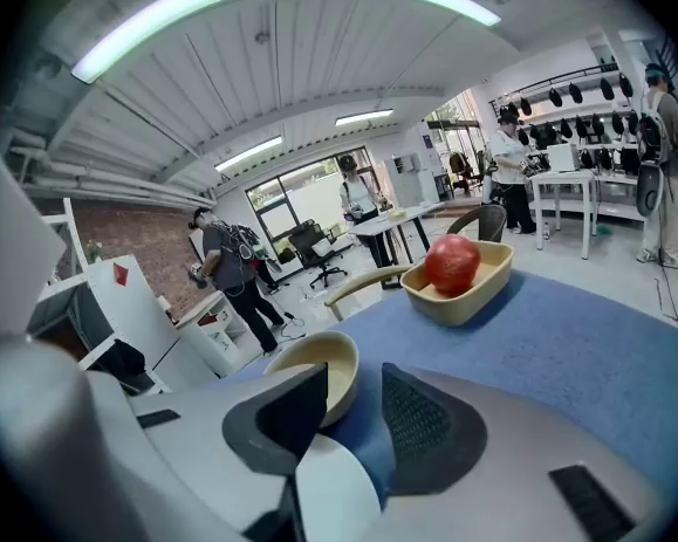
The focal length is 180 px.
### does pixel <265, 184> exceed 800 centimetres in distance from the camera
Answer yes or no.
No.

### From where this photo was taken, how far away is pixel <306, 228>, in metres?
It's 3.270 metres away.

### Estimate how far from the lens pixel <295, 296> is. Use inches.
About 118.9 inches from the camera.

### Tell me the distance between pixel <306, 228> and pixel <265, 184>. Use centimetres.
About 194.8 centimetres, straight-line.

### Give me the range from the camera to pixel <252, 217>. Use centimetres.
Approximately 400.2 centimetres.

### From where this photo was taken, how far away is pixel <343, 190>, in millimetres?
Maybe 1782 millimetres.

